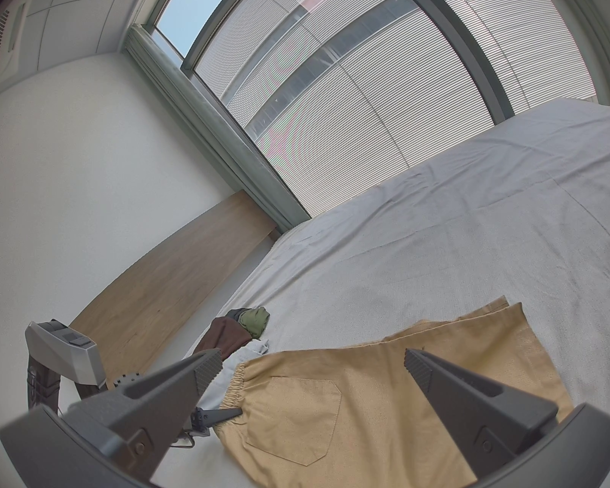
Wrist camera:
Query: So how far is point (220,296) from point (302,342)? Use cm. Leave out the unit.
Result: 81.5
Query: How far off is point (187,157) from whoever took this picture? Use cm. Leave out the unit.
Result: 128.0
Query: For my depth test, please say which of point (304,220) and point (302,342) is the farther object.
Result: point (304,220)
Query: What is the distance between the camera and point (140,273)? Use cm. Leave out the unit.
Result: 79.5
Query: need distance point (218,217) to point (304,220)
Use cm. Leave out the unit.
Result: 59.3
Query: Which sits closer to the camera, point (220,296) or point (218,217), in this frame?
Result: point (220,296)
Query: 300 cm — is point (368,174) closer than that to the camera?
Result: Yep
